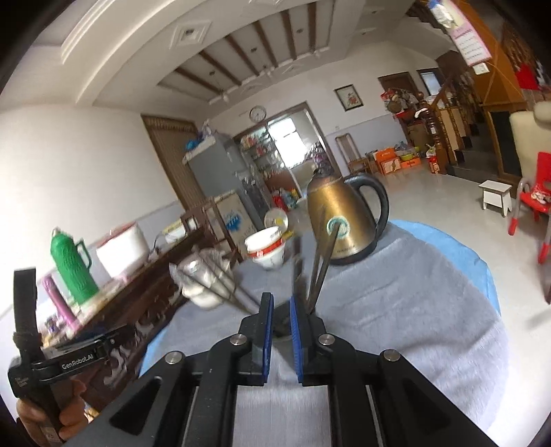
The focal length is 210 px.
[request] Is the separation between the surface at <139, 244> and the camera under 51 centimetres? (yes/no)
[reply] No
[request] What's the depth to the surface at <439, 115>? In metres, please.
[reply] 1.790 metres
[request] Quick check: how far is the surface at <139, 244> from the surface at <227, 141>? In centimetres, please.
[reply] 288.4 centimetres
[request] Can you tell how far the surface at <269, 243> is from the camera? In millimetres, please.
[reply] 623 millimetres
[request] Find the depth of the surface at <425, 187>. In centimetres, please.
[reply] 218.9 centimetres
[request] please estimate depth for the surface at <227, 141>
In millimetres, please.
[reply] 3061 millimetres
